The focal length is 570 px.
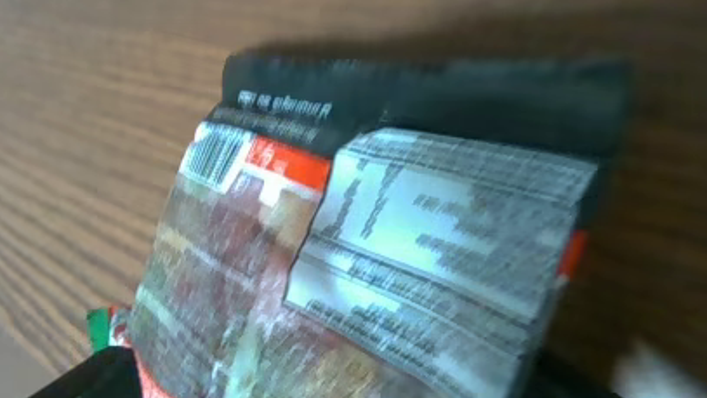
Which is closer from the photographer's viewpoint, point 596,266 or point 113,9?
point 596,266

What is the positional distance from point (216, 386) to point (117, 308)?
0.297 feet

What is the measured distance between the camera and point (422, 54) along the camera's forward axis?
132 millimetres

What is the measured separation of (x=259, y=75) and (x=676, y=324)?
0.11 m

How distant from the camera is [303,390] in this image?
0.355 feet

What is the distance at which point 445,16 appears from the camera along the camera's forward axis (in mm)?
129

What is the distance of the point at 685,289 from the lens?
10.5 centimetres

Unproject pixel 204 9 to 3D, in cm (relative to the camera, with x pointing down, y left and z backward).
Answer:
(-6.0, 4.7, -17.3)

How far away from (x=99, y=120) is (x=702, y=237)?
191 millimetres

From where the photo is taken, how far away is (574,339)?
0.12 metres

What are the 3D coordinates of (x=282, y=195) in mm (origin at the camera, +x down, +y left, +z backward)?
(-1, 16, -125)

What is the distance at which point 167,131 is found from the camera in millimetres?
184

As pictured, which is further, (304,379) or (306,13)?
(306,13)

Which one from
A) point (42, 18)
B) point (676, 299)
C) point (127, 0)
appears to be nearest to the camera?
point (676, 299)

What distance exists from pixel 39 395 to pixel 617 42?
4.49 inches

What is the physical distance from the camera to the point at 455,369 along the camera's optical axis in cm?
9.0

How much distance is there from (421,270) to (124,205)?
138mm

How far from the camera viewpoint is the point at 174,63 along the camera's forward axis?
181mm

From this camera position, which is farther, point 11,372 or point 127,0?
point 11,372

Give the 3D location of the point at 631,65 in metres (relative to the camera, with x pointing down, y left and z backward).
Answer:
(-0.025, -0.052, -0.108)

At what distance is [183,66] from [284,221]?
0.276 ft

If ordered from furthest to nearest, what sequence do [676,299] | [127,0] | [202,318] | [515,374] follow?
1. [127,0]
2. [202,318]
3. [676,299]
4. [515,374]

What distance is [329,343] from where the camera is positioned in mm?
107
